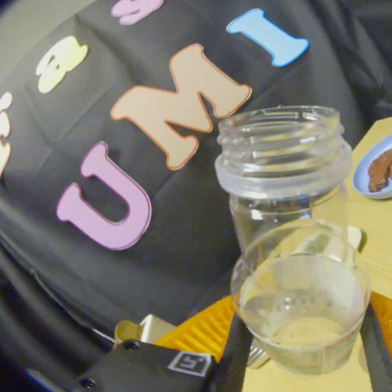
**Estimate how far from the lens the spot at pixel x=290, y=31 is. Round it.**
about 70 cm

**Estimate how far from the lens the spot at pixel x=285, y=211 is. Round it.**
about 8 cm

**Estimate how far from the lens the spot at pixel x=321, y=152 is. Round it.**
about 7 cm

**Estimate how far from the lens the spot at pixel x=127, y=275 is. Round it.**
about 73 cm

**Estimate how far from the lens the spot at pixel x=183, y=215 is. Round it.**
about 71 cm

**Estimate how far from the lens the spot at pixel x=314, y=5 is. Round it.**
about 71 cm

